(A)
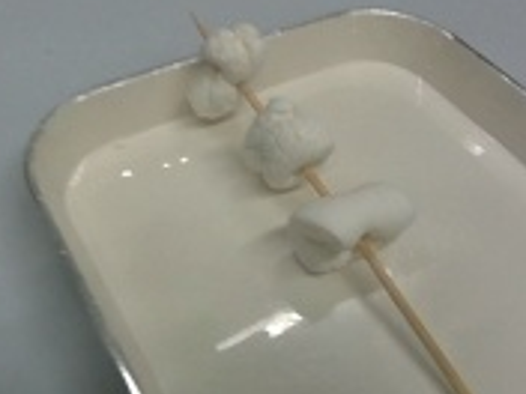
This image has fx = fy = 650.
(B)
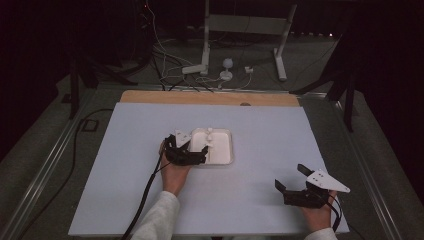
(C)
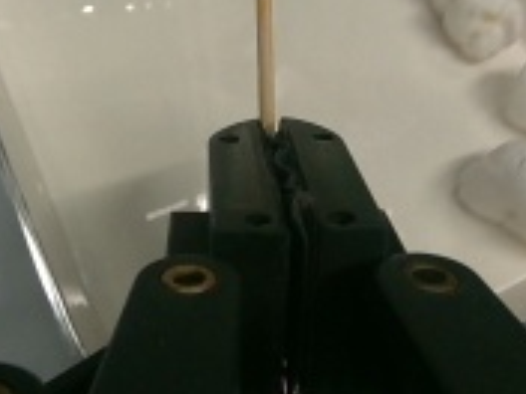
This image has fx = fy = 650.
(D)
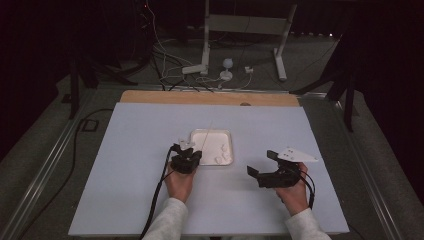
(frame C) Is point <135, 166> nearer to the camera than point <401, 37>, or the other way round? point <135, 166>
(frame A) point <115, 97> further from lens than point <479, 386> yes
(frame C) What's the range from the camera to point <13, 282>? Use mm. 115
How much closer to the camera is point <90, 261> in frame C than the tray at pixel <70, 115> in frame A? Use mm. 64
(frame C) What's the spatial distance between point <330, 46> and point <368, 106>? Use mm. 19
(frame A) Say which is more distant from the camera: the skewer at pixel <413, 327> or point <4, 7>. point <4, 7>
